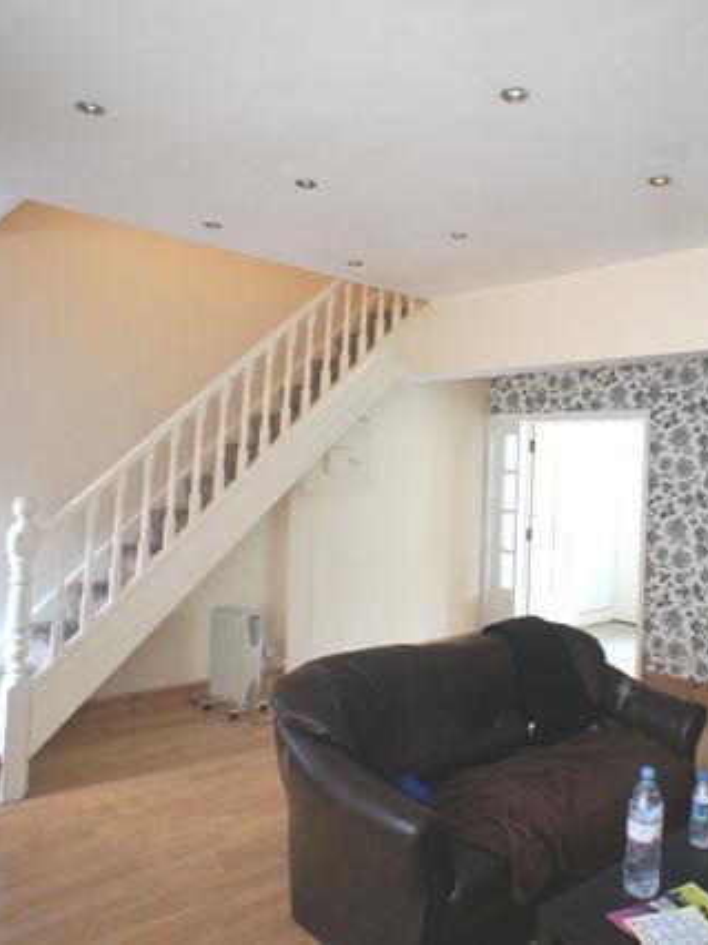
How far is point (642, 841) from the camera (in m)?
2.383
